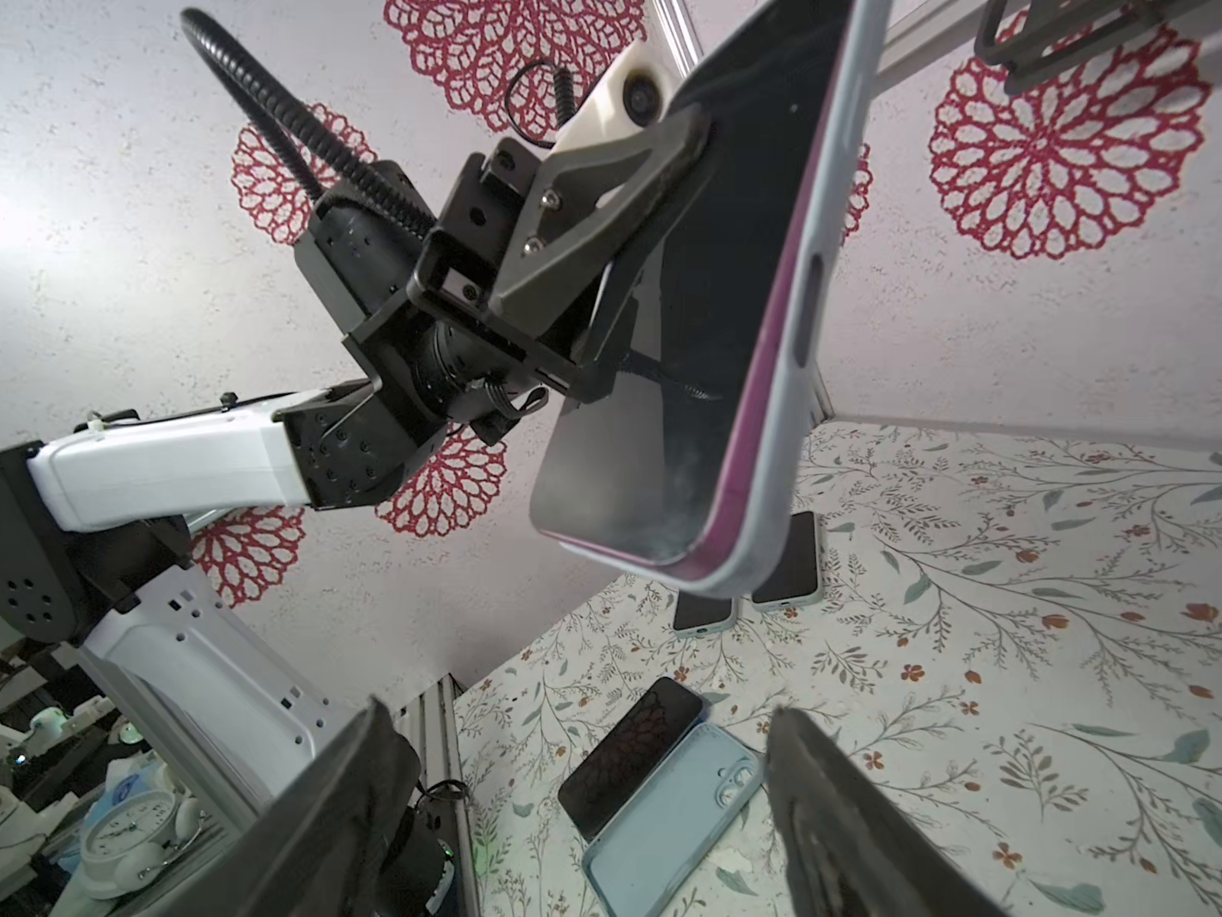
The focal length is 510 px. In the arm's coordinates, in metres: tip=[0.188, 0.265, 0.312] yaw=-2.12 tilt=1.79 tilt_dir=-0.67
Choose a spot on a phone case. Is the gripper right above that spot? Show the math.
Phone case: at (677, 816)
Spot straight below the gripper: below the image
Offset right in the image ≈ -0.065 m
Offset up in the image ≈ 0.250 m
Image right, in the arm's axes = (cos(yaw), sin(yaw)) = (cos(-2.12), sin(-2.12)) = (-0.522, -0.853)
Image up, in the arm's axes = (-sin(yaw), cos(yaw)) = (0.853, -0.522)
Move = offset right × image right + offset up × image up = -0.065 × (-0.522, -0.853) + 0.250 × (0.853, -0.522) = (0.247, -0.075) m
New position = tip + move = (0.188, 0.265) + (0.247, -0.075) = (0.435, 0.190) m
Length of the move = √(0.247² + (-0.075)²) = 0.258 m
Lined up (within 0.02 m)? 0.258 ≥ 0.02, so no
